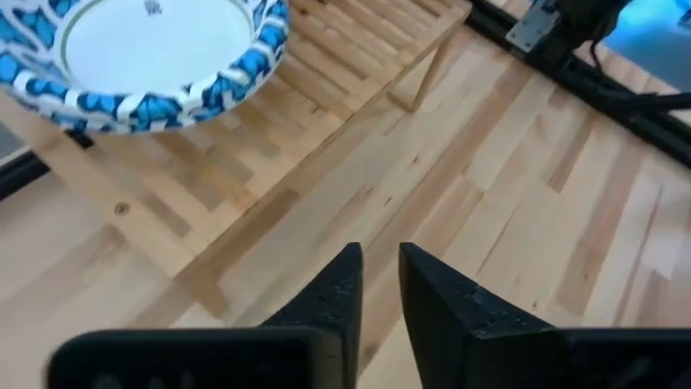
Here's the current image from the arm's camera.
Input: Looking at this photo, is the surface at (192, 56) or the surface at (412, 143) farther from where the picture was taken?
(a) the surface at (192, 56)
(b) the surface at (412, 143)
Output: b
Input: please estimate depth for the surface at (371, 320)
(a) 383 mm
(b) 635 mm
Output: a
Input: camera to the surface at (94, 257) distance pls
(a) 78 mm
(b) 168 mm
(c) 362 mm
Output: c
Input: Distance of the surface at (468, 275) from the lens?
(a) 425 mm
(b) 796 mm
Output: a
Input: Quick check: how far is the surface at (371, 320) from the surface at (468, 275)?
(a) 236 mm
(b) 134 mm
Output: b
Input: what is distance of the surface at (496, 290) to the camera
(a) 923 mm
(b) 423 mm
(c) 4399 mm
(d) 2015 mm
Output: b
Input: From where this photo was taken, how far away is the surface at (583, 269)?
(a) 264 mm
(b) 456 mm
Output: b
